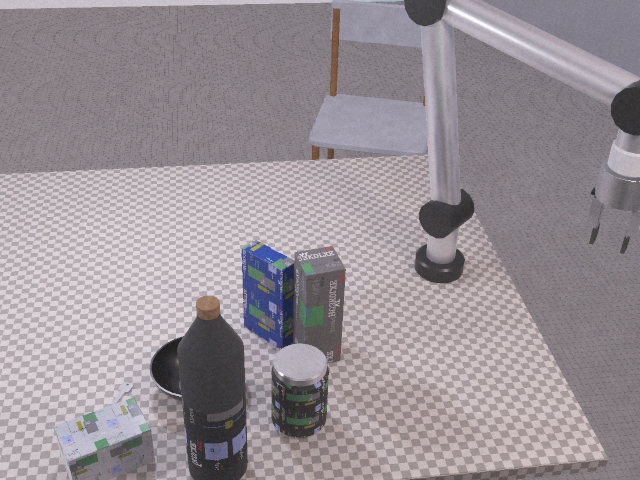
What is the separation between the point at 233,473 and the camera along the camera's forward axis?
3.840 ft

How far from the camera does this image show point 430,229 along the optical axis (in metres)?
1.534

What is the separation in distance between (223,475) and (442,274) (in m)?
0.614

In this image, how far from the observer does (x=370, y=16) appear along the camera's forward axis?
310.2 centimetres

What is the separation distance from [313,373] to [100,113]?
3.242m

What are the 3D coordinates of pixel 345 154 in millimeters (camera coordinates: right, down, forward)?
(121, -406, 3853)

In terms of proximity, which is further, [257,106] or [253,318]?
[257,106]

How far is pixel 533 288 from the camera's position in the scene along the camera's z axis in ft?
10.024

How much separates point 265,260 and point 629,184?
0.580 metres

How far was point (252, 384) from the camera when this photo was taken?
4.420 ft

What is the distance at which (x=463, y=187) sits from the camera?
3.639 m

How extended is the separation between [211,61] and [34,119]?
1117 millimetres

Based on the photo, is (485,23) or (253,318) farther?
(253,318)

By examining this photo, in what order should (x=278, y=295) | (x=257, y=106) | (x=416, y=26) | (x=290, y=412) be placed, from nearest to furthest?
(x=290, y=412)
(x=278, y=295)
(x=416, y=26)
(x=257, y=106)

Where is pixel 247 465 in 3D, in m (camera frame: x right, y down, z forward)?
(-0.108, 0.336, 1.209)

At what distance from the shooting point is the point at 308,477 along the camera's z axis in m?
1.196

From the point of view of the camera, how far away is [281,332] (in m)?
1.393

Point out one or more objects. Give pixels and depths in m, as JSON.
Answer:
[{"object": "bottle", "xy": [213, 395], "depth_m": 1.067}, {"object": "box", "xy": [268, 293], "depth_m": 1.368}]
